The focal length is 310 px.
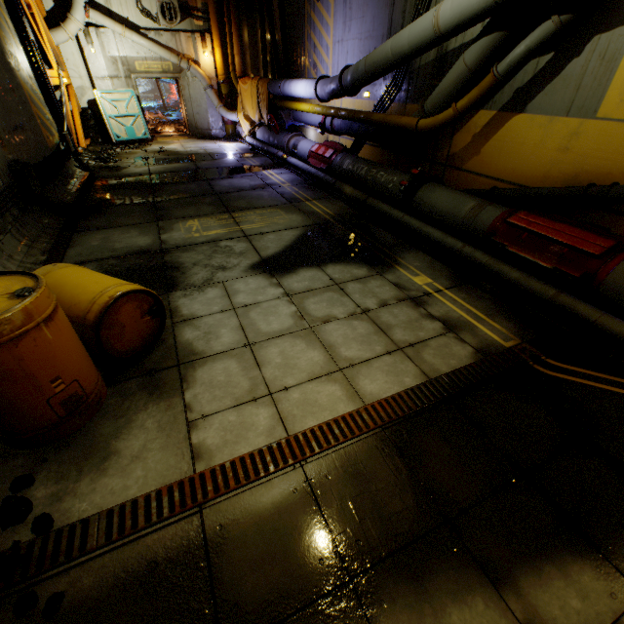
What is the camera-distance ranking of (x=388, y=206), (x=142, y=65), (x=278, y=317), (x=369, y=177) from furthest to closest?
(x=142, y=65)
(x=369, y=177)
(x=388, y=206)
(x=278, y=317)

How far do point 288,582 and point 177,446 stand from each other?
1274 millimetres

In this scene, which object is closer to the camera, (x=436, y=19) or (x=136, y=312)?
(x=136, y=312)

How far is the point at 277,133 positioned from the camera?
39.1ft

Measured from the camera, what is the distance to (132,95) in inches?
544

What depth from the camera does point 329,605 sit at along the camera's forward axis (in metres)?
1.76

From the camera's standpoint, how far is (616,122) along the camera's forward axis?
13.6 ft

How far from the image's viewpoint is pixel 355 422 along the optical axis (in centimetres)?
268

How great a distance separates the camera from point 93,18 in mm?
12133

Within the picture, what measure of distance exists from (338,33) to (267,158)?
4.37 metres

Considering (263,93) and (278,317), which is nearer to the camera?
(278,317)

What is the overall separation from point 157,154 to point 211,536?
1408 centimetres

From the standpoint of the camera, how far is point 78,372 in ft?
8.25

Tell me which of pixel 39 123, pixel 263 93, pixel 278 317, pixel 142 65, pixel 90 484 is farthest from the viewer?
pixel 142 65

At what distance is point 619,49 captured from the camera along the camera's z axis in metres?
3.96

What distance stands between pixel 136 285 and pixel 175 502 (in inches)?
80.9

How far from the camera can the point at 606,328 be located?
11.1ft

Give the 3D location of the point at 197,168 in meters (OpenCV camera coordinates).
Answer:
(-3.86, -4.85, 10.52)

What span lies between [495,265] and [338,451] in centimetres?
356

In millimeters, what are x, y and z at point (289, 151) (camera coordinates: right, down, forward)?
(-828, -5795, 11273)

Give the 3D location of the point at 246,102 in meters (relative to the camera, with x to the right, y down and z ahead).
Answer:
(-2.98, -9.47, 14.13)

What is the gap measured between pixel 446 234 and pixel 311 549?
15.9 feet

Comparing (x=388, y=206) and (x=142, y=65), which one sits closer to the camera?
(x=388, y=206)
